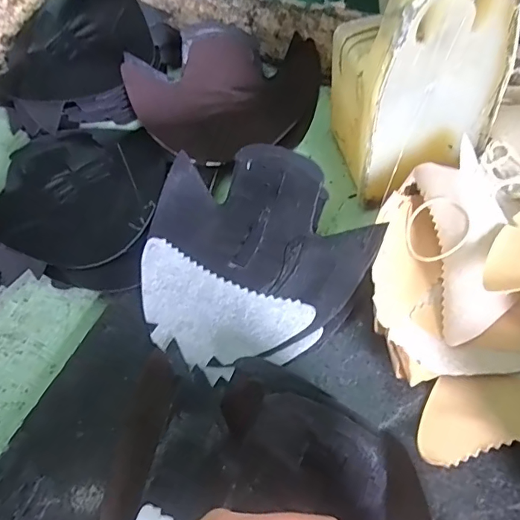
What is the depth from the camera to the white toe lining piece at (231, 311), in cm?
36.6
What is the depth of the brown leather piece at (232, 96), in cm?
50.6
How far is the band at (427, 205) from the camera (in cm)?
36.7
